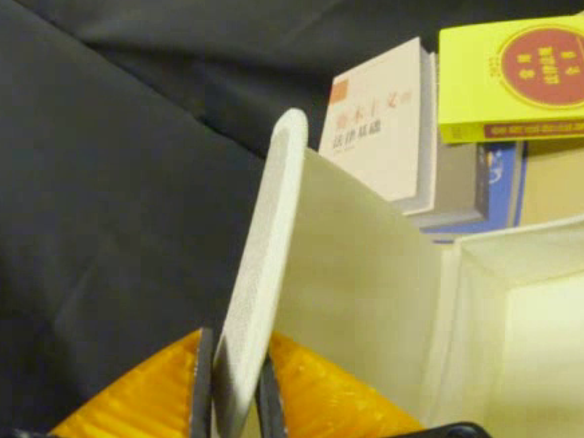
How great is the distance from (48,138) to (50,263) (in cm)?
27.4

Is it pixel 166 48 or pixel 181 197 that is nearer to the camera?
pixel 166 48

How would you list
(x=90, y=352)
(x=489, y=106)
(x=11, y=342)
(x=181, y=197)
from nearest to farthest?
(x=489, y=106)
(x=11, y=342)
(x=90, y=352)
(x=181, y=197)

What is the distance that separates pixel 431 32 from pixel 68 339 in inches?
36.08

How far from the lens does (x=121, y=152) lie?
0.79 meters

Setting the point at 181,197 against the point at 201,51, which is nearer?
the point at 201,51

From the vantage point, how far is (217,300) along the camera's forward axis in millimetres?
878

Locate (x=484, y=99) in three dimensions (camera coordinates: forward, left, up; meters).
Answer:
(0.415, -0.210, 0.136)

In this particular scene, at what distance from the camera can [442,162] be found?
1.462 ft

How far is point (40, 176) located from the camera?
2.314 feet

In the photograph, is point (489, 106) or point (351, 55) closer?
point (489, 106)

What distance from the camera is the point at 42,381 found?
0.67m

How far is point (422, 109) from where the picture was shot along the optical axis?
1.573ft

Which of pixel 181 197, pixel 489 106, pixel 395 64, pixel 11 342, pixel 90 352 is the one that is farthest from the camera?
pixel 181 197

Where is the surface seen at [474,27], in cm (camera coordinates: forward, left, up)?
(46.4, -24.4, 26.5)

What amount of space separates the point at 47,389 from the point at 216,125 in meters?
0.74

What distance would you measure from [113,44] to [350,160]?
22.98 inches

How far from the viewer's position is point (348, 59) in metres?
0.73

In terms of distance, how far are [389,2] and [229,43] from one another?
1.020 ft

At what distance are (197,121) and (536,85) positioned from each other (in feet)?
2.29

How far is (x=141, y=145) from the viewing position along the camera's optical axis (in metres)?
0.82

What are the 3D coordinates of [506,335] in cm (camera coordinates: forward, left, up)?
(35.7, -20.3, -13.4)

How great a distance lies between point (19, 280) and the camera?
2.202 feet
